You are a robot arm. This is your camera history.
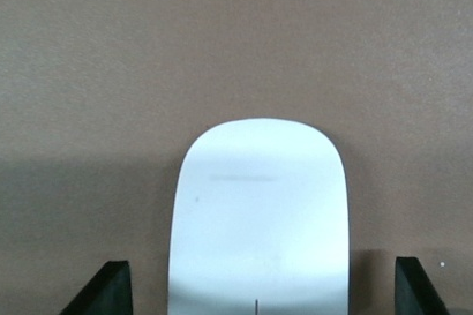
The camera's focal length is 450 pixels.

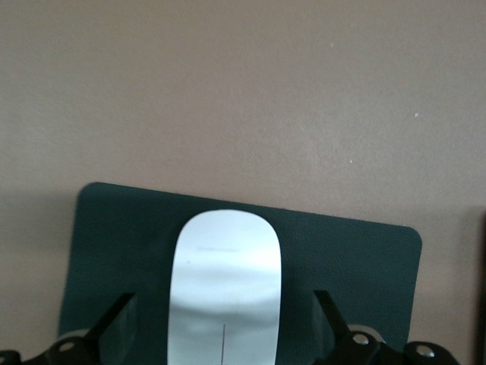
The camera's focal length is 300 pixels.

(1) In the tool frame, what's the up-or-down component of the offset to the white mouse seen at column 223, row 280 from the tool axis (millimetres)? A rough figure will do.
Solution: 11 up
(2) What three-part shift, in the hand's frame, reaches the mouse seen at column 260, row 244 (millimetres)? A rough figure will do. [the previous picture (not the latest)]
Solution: 0 to the left, then 17 up, then 18 back
